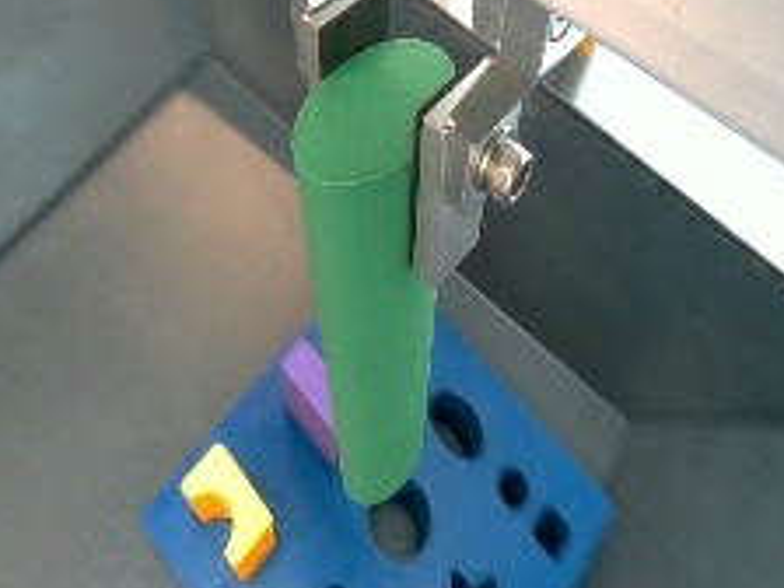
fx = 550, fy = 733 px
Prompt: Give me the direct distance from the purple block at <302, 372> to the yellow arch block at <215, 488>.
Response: 7.3 cm.

